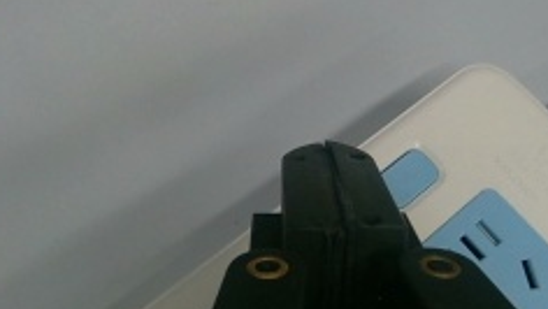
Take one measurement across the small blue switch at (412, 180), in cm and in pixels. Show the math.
Actual size ≈ 1.1 cm
Edge pixels: (398, 161), (422, 192)
Apparent size = √((422 − 398)² + (192 − 161)²) = 39 px
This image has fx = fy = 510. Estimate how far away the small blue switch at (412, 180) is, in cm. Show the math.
Depth = focal length × actual size ÷ apparent size = 510 × 1.1 ÷ 39 = 14.4 cm
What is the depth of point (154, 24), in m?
0.19
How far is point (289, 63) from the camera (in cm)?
18.8
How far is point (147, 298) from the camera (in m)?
0.15
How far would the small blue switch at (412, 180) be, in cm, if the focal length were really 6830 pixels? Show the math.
Depth = focal length × actual size ÷ apparent size = 6830 × 1.1 ÷ 39 = 192.6 cm
